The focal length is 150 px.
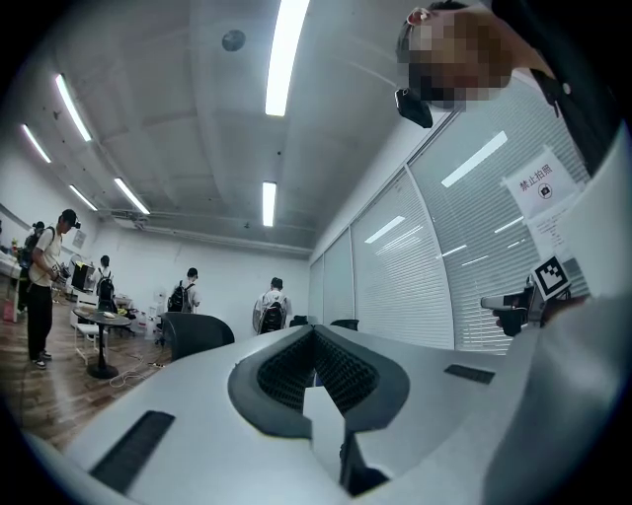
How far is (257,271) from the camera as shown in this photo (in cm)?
369.0

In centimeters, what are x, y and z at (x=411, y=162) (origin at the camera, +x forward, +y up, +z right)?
(102.4, 76.6, 79.7)

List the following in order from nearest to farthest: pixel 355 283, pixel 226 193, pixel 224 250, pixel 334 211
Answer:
1. pixel 355 283
2. pixel 334 211
3. pixel 226 193
4. pixel 224 250

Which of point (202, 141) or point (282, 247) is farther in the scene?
point (282, 247)

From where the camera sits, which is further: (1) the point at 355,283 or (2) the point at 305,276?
(2) the point at 305,276

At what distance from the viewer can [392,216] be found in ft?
4.145

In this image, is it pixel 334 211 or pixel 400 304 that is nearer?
pixel 400 304

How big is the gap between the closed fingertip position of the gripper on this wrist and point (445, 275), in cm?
97.0

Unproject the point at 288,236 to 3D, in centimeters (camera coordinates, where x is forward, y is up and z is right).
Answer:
(412.3, 45.9, -78.9)

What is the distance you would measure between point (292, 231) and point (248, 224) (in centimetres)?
141.5

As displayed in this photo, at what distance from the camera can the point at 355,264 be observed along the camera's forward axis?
182.3cm

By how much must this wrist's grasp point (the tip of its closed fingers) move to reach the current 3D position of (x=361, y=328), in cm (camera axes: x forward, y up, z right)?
(137.3, -78.1, 48.1)

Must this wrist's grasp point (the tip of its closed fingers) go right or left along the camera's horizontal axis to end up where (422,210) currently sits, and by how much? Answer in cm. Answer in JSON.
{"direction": "right", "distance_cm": 75.5}

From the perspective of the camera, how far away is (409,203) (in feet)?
3.501

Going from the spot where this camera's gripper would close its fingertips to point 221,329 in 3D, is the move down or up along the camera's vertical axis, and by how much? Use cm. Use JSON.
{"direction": "down", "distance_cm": 21.5}

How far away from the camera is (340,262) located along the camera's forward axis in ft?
7.390

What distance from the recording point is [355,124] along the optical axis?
5.481 feet

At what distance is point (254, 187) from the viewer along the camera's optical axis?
9.619 feet

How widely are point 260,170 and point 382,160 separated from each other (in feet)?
7.205

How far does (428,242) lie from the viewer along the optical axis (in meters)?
0.874

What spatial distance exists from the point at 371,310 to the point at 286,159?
2.609 m

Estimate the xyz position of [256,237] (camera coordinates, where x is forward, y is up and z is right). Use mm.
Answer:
(3852, 415, -1640)

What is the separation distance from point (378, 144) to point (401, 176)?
2.149 feet

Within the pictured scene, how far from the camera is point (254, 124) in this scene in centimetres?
172.1

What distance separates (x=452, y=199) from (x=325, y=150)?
2.056 meters

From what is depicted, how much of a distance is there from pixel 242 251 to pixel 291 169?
8.007 ft

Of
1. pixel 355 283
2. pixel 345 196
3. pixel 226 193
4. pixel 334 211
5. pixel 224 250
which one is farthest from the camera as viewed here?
pixel 224 250
